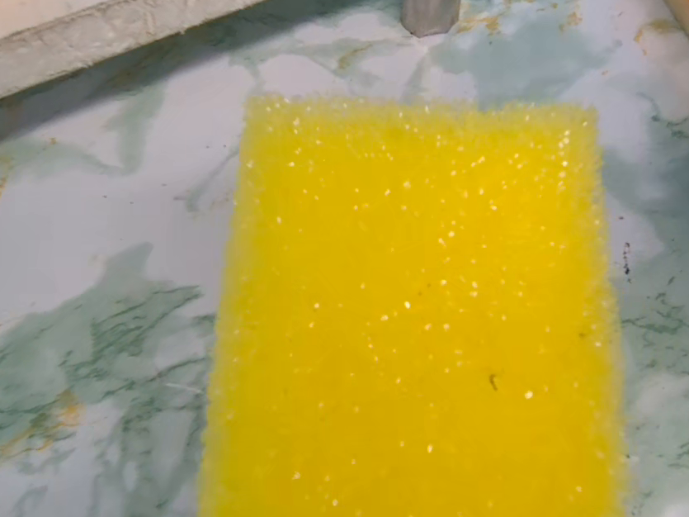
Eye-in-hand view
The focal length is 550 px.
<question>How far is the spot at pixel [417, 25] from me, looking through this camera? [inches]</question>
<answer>9.4 inches</answer>
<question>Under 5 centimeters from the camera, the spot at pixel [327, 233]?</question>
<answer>No</answer>
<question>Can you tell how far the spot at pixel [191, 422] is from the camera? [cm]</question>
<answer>18.1 centimeters</answer>
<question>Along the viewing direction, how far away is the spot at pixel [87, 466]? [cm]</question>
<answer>17.8 centimeters</answer>
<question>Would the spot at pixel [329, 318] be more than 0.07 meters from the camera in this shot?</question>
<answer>Yes</answer>
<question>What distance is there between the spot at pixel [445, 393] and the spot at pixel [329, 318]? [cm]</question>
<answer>2.3 centimeters</answer>
